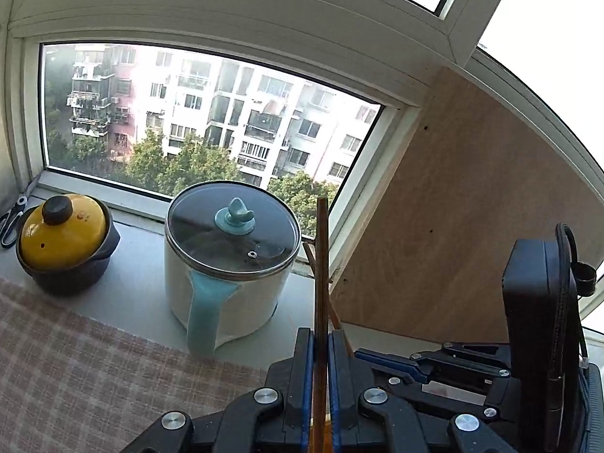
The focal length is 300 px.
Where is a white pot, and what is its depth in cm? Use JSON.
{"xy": [225, 281], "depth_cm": 29.1}
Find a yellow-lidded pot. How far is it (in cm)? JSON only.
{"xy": [65, 229], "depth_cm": 28.7}
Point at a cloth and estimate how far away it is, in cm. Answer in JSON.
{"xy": [91, 381], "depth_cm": 27.0}
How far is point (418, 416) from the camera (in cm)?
7.2
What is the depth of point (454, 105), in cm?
29.2
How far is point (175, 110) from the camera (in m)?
0.388
